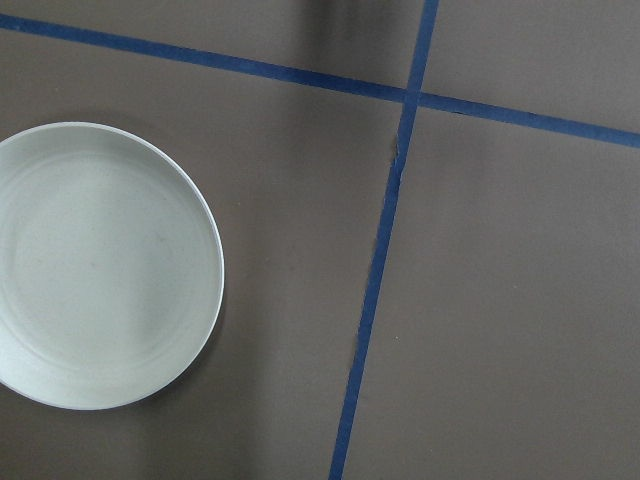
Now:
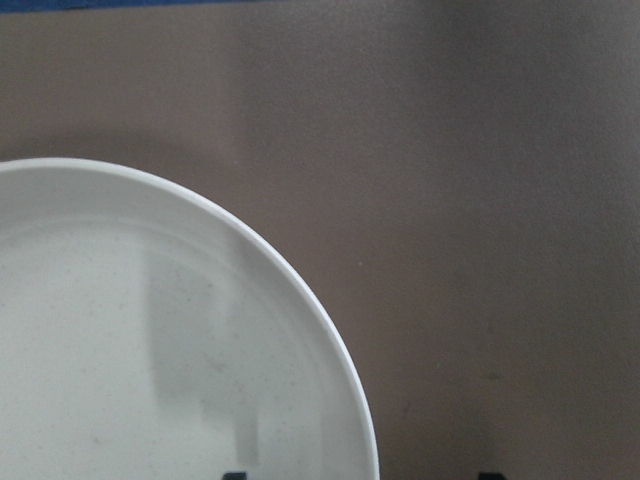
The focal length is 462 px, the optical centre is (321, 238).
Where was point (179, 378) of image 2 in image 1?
[141, 241]
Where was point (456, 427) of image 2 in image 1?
[271, 290]
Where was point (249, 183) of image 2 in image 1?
[193, 153]
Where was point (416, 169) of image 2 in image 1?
[274, 163]
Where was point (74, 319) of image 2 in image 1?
[93, 202]
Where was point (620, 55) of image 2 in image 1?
[375, 130]
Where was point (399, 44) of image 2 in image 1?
[276, 103]
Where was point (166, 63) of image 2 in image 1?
[163, 86]
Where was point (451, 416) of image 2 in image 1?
[269, 284]
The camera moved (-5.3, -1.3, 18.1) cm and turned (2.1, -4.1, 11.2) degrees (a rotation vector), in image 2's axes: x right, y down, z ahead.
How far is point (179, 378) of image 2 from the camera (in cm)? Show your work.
In image 1: (141, 241)
Lens distortion: small
Corrected for the turn = (141, 241) rotated by (-2.1, 4.1, -11.2) degrees = (183, 289)
Shift in y = 289 - 378 = -89 px
Pixels from centre = 289 - 238 = 51 px
Depth = (focal length * move down - pixels from centre * move ahead) / shift = (462 * (-1.3) - 51 * 18.1) / (-89) = (-600.6 - 923.1) / (-89) = -1523.7 / (-89) = 17.1 cm
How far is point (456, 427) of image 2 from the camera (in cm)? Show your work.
In image 1: (271, 290)
Lens distortion: small
Corrected for the turn = (271, 290) rotated by (-2.1, 4.1, -11.2) degrees = (317, 312)
Shift in x = 317 - 456 = -139 px
Pixels from centre = 317 - 321 = -4 px
Depth = (focal length * move right - pixels from centre * move ahead) / shift = (462 * (-5.3) - (-4) * 18.1) / (-139) = (-2448.6 - (-72.4)) / (-139) = -2376.2 / (-139) = 17.1 cm
